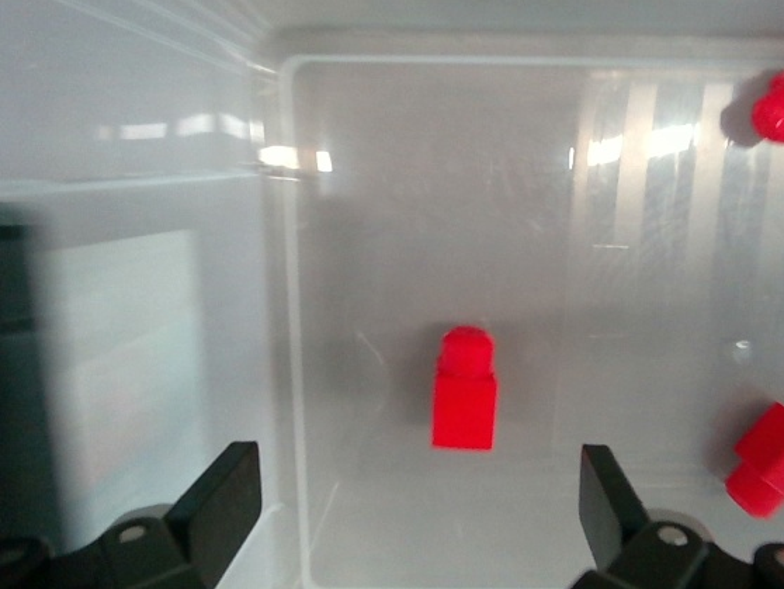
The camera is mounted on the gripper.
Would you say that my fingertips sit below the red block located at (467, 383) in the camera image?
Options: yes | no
yes
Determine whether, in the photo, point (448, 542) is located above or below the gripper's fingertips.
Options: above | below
below
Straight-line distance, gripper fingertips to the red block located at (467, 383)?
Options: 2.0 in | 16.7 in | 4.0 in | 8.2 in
4.0 in
